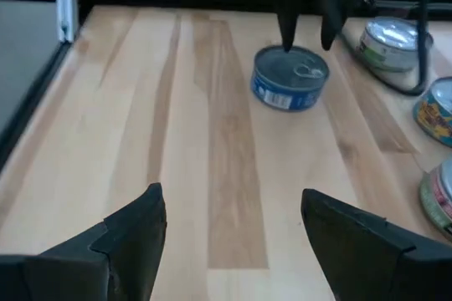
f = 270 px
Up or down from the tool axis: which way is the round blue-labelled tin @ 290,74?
Up.
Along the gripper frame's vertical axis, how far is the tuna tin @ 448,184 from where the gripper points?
Down: 4.6 cm.
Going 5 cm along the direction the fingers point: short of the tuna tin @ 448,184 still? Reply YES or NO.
YES.
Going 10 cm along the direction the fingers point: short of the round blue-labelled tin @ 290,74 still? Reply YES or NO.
YES.
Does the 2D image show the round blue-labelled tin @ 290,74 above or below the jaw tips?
Above.
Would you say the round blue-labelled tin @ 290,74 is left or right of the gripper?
right
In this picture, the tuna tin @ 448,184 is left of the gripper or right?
right
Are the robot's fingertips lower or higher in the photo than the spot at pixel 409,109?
Lower.
